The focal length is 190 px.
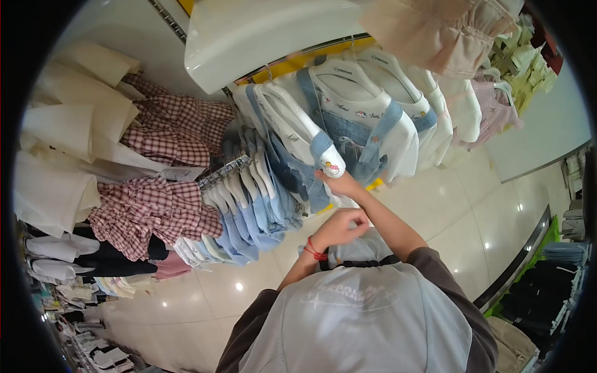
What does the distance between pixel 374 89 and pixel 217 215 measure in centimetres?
41.3

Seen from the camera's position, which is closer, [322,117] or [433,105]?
[433,105]

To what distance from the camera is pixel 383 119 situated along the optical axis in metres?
0.335

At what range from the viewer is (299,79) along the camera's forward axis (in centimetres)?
34.5

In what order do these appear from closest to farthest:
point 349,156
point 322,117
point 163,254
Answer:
point 322,117 < point 349,156 < point 163,254

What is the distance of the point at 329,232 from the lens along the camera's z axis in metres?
0.383

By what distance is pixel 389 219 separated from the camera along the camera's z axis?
13.77 inches

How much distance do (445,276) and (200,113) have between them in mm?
619

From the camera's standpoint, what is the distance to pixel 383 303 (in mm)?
207

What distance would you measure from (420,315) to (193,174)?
0.510m

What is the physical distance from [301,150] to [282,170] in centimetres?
30.0

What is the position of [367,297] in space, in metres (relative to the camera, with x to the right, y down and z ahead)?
(0.092, 0.151, 0.242)

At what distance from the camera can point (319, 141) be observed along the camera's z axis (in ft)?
1.055

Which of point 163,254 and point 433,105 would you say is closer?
point 433,105

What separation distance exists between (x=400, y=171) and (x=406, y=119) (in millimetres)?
177

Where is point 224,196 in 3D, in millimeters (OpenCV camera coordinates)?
(-235, 4, 523)

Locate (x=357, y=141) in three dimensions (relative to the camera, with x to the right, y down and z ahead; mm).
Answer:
(134, -137, 467)

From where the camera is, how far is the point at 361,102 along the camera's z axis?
34.9cm

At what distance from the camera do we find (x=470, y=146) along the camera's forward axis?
701 millimetres

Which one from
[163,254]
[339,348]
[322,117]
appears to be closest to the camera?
[339,348]

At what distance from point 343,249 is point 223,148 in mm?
518

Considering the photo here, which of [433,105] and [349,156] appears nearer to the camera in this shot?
[433,105]

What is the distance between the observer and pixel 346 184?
1.327 feet
